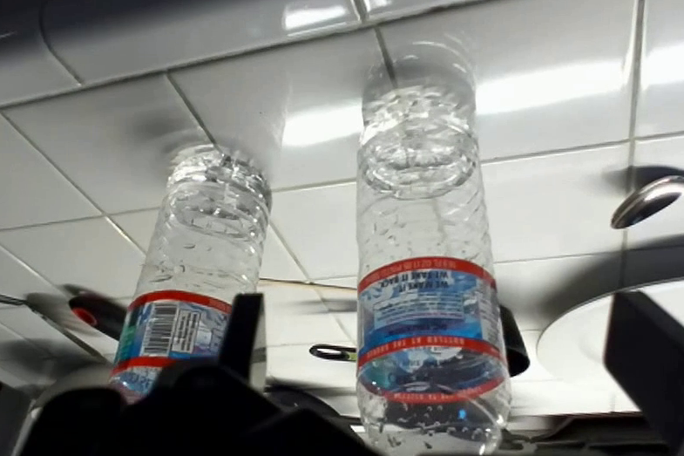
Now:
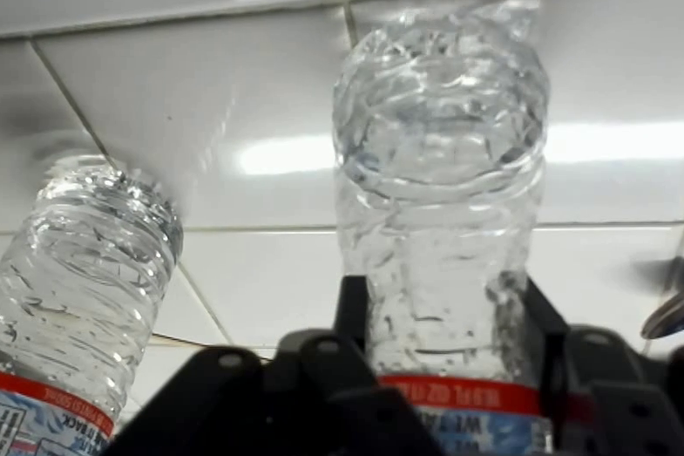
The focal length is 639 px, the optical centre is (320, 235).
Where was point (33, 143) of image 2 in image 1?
[162, 142]
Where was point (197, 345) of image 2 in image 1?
[283, 281]
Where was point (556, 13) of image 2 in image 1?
[511, 16]
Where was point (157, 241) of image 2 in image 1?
[256, 198]
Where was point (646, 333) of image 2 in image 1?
[614, 225]
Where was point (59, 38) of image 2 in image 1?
[186, 69]
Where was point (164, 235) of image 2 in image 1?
[260, 194]
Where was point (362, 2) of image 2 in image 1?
[385, 23]
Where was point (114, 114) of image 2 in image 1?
[221, 114]
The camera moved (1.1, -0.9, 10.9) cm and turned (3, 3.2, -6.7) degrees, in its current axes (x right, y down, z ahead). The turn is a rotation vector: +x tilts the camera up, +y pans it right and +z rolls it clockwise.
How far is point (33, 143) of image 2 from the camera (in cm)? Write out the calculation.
Same point in image 1: (162, 142)
Lens distortion: small
Without the rotation = (162, 142) rotated by (-3, -3.2, 6.7) degrees = (135, 155)
Shift in x = 135 - 33 = 102 px
Pixels from centre = 135 - 320 = -185 px
Depth = (focal length * move right - pixels from centre * move ahead) / shift = (639 * 1.1 - (-185) * 10.9) / 102 = (702.9 - (-2016.5)) / 102 = 2719.4 / 102 = 26.7 cm
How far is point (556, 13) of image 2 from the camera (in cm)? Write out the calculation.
Same point in image 1: (511, 16)
Lens distortion: small
Without the rotation = (511, 16) rotated by (-3, -3.2, 6.7) degrees = (492, 77)
Shift in x = 492 - 556 = -64 px
Pixels from centre = 492 - 320 = 172 px
Depth = (focal length * move right - pixels from centre * move ahead) / shift = (639 * 1.1 - 172 * 10.9) / (-64) = (702.9 - 1874.8) / (-64) = -1171.9 / (-64) = 18.3 cm
